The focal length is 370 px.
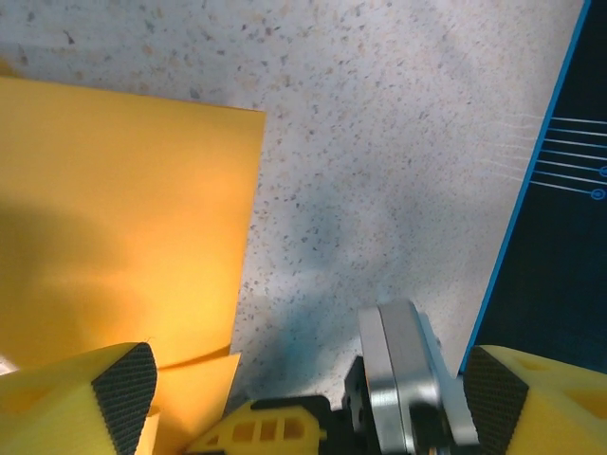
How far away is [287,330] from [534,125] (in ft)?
1.629

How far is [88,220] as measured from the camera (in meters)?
0.108

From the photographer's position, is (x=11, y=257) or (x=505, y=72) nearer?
(x=11, y=257)

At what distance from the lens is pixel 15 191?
94mm

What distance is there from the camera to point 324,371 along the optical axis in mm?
253

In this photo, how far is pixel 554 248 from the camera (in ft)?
1.979

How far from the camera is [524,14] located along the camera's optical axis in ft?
1.157

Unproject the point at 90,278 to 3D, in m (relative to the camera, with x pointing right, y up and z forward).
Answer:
(-0.066, -0.016, 0.114)

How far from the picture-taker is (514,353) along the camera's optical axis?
82 mm

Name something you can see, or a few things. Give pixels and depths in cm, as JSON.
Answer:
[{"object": "paper plane", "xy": [114, 218], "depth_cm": 11.4}]

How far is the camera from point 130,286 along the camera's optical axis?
0.410 feet

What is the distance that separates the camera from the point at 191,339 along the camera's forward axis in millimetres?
152

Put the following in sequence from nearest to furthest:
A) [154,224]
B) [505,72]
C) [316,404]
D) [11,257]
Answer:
[11,257] < [154,224] < [316,404] < [505,72]

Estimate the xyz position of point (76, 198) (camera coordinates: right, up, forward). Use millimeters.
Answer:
(-65, 8, 104)

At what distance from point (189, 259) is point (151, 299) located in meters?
0.019

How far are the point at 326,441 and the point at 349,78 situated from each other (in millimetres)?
171

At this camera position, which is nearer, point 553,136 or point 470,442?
point 470,442

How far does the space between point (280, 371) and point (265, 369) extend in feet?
0.049
